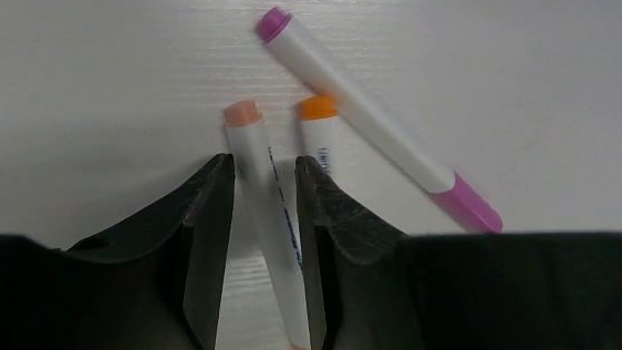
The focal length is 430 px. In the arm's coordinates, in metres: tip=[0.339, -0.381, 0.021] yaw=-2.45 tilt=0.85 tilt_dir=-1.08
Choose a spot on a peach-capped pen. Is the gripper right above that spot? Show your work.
Peach-capped pen: pixel (251, 137)
Spot straight below the gripper: (262, 163)
Error right in the picture ≈ -0.004 m
Error up in the picture ≈ 0.009 m
Picture right, in the arm's axes = (cos(yaw), sin(yaw)) = (cos(-2.45), sin(-2.45)) = (-0.770, -0.638)
Picture up, in the arm's axes = (-sin(yaw), cos(yaw)) = (0.638, -0.770)
Move = error right × picture right + error up × picture up = -0.004 × (-0.770, -0.638) + 0.009 × (0.638, -0.770) = (0.009, -0.004) m
New position = tip + move = (0.339, -0.381) + (0.009, -0.004) = (0.348, -0.385) m
Length of the move = √(0.009² + (-0.004)²) = 0.010 m
Lined up (within 0.02 m)? 0.010 < 0.02, so yes
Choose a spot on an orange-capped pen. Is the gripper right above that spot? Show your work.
Orange-capped pen: pixel (319, 134)
Spot straight below the gripper: (262, 163)
Error right in the picture ≈ 0.020 m
Error up in the picture ≈ 0.009 m
Picture right, in the arm's axes = (cos(yaw), sin(yaw)) = (cos(-2.45), sin(-2.45)) = (-0.770, -0.638)
Picture up, in the arm's axes = (-sin(yaw), cos(yaw)) = (0.638, -0.770)
Move = error right × picture right + error up × picture up = 0.020 × (-0.770, -0.638) + 0.009 × (0.638, -0.770) = (-0.010, -0.020) m
New position = tip + move = (0.339, -0.381) + (-0.010, -0.020) = (0.329, -0.401) m
Length of the move = √((-0.010)² + (-0.020)²) = 0.022 m
Lined up (within 0.02 m)? 0.022 ≥ 0.02, so no
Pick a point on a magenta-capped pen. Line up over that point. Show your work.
Magenta-capped pen: pixel (364, 109)
Spot straight below the gripper: (262, 163)
Error right in the picture ≈ 0.036 m
Error up in the picture ≈ 0.018 m
Picture right, in the arm's axes = (cos(yaw), sin(yaw)) = (cos(-2.45), sin(-2.45)) = (-0.770, -0.638)
Picture up, in the arm's axes = (-sin(yaw), cos(yaw)) = (0.638, -0.770)
Move = error right × picture right + error up × picture up = 0.036 × (-0.770, -0.638) + 0.018 × (0.638, -0.770) = (-0.016, -0.037) m
New position = tip + move = (0.339, -0.381) + (-0.016, -0.037) = (0.323, -0.418) m
Length of the move = √((-0.016)² + (-0.037)²) = 0.040 m
Lined up to begin with (within 0.02 m)? 0.040 ≥ 0.02, so no
